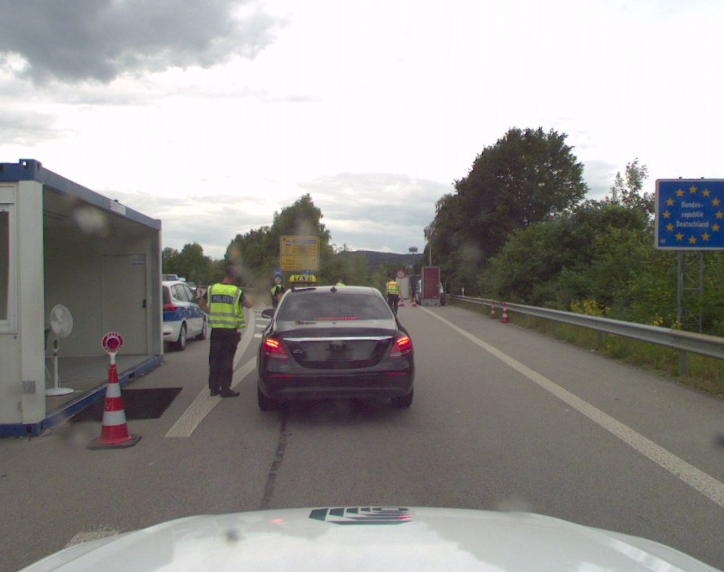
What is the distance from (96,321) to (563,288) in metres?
15.1

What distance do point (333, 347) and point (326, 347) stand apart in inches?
2.9

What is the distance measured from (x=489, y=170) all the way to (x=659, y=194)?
28892 mm

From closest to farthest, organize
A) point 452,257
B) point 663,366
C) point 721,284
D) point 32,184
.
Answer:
point 32,184, point 663,366, point 721,284, point 452,257

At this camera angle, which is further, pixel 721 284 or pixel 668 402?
pixel 721 284

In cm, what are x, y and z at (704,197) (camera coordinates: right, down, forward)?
(726, -185, 1298)

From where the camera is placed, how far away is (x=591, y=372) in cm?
996

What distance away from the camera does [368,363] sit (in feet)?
21.0

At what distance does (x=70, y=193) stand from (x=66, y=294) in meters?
5.45

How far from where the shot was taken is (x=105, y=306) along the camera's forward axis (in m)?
12.0

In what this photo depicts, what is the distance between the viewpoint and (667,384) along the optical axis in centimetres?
892

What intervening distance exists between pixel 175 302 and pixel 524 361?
305 inches

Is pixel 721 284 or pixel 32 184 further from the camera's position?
pixel 721 284

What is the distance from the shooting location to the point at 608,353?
1265 centimetres

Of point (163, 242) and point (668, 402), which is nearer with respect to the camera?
point (668, 402)

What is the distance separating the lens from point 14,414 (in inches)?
242

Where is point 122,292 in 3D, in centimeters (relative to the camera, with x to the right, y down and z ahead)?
(-478, 13, 1204)

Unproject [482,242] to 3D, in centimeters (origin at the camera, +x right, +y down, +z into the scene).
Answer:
(887, -322, 4463)

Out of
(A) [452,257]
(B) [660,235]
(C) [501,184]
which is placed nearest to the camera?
(B) [660,235]

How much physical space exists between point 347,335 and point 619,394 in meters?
4.03

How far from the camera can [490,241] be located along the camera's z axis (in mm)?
41452

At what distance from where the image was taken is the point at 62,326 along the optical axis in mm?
7660

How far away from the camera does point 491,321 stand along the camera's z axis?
23.1 m
